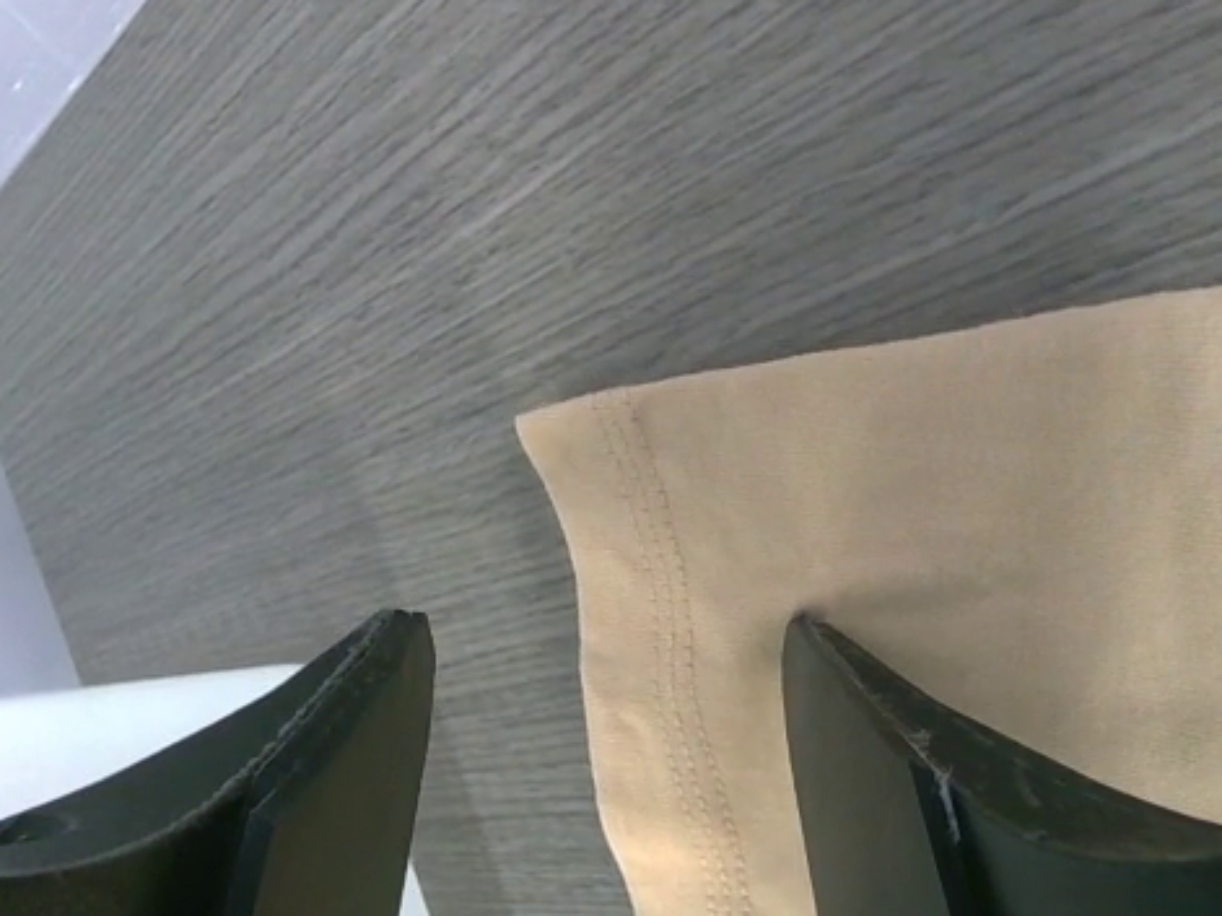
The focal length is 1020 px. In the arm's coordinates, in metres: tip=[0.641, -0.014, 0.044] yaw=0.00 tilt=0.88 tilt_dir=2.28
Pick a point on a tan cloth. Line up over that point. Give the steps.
Tan cloth: pixel (1150, 533)
Going straight down, the gripper lands at: (674, 608)
Offset right in the picture: about 0.067 m
Offset up in the picture: about 0.023 m
Picture right, in the arm's axes = (cos(yaw), sin(yaw)) = (cos(0.00), sin(0.00)) = (1.000, 0.000)
Picture up, in the arm's axes = (-sin(yaw), cos(yaw)) = (0.000, 1.000)
Move = offset right * picture right + offset up * picture up = 0.067 * (1.000, 0.000) + 0.023 * (0.000, 1.000) = (0.067, 0.023) m
Target = tip + move = (0.641, -0.014) + (0.067, 0.023) = (0.708, 0.009) m
Distance to move = sqrt(0.067^2 + 0.023^2) = 0.071 m
Lined up before the move (within 0.02 m)? 0.071 >= 0.02, so no
